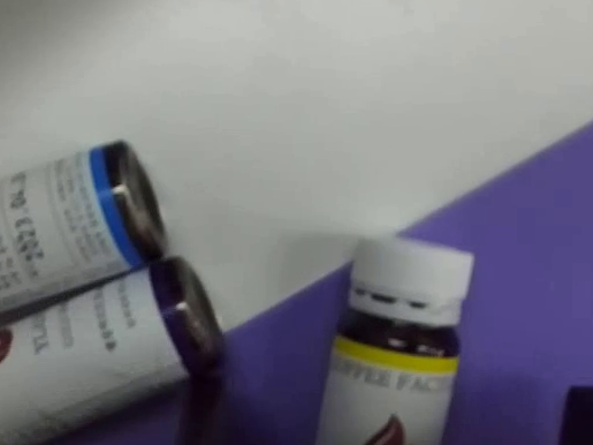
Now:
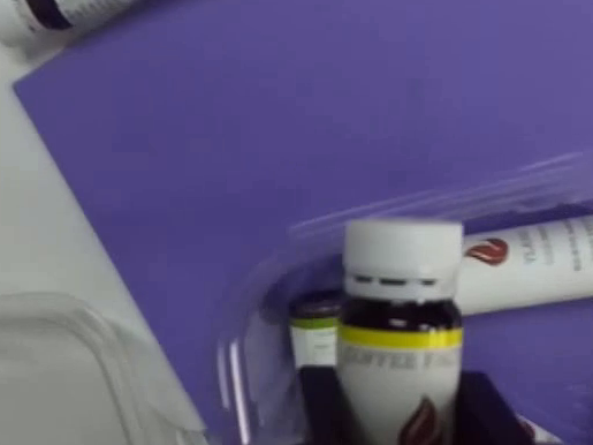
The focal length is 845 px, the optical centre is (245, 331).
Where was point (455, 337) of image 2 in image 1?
moved
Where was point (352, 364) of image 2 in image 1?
moved
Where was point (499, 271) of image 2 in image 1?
out of view
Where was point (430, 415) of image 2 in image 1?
moved
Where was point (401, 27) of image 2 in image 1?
out of view
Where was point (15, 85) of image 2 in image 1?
out of view
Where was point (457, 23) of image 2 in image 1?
[523, 443]
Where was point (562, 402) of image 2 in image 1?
out of view
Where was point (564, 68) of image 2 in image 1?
out of view
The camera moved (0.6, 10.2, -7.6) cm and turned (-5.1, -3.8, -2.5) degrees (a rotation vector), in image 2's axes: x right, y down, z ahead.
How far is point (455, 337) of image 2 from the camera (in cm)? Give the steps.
Same point in image 1: it moved, so can't triangulate
Depth by eye ≈ 16.3 cm
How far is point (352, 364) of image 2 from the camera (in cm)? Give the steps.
Same point in image 1: it moved, so can't triangulate
Depth by eye ≈ 16.2 cm
